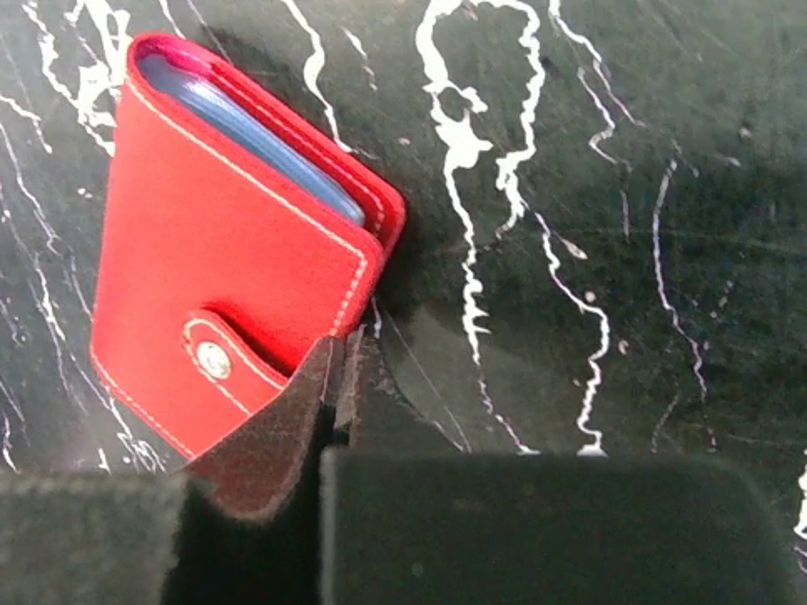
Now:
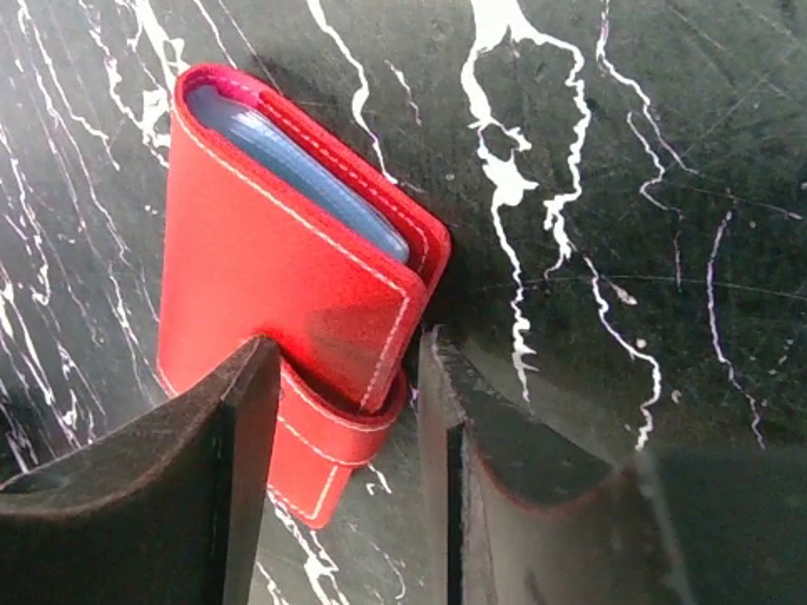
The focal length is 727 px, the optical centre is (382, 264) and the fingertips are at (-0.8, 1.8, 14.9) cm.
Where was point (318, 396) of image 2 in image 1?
[269, 367]
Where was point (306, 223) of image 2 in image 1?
[263, 186]
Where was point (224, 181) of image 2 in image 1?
[176, 147]
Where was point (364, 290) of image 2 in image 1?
[321, 253]
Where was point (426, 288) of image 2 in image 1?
[383, 250]
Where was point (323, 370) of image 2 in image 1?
[275, 339]
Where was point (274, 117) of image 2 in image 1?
[225, 87]
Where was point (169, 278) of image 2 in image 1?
[109, 256]
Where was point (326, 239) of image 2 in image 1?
[283, 203]
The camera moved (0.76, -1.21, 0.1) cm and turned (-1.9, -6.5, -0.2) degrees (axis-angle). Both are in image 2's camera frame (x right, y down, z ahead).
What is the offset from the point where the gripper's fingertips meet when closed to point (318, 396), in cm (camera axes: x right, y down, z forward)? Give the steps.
Same point in image 1: (269, 367)
Lens distortion: small
With the camera's turn undone = (269, 367) rotated by (1.9, 6.5, 0.2) degrees = (352, 341)
Disparity in y = 341 − 396 = -55 px
Pixels from centre = 341 − 264 = 77 px
Depth = (focal length × move down − pixels from centre × move ahead) ÷ disparity = (727 × (-1.21) − 77 × 0.1) ÷ (-55) = (-879.67 − 7.7) ÷ (-55) = -887.37 ÷ (-55) = 16.1 cm
Right of the camera = (x − centre x) × depth ÷ focal length = (318 − 382) × 16.1 ÷ 727 = -1.4 cm
Down from the camera = (y − centre y) × depth ÷ focal length = (396 − 264) × 16.1 ÷ 727 = 2.9 cm
From the fingertips = (right, down, depth) − fingertips = (-1.4, 2.9, 16.1) − (-0.8, 1.8, 14.9) = (-0.6, 1.1, 1.2) cm
Between the fingers? maybe
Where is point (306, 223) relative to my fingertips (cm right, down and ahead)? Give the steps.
Same point in image 1: (263, 186)
Lens distortion: small
With the camera's turn undone = (263, 186) rotated by (1.9, 6.5, 0.2) degrees = (346, 162)
Disparity in y = 162 − 223 = -61 px
Pixels from centre = 162 − 264 = -102 px
Depth = (focal length × move down − pixels from centre × move ahead) ÷ disparity = (727 × (-1.21) − (-102) × 0.1) ÷ (-61) = (-879.67 − (-10.2)) ÷ (-61) = -869.47 ÷ (-61) = 14.3 cm
Right of the camera = (x − centre x) × depth ÷ focal length = (306 − 382) × 14.3 ÷ 727 = -1.5 cm
Down from the camera = (y − centre y) × depth ÷ focal length = (223 − 264) × 14.3 ÷ 727 = -0.8 cm
From the fingertips = (right, down, depth) − fingertips = (-1.5, -0.8, 14.3) − (-0.8, 1.8, 14.9) = (-0.7, -2.6, -0.6) cm
Between the fingers? no
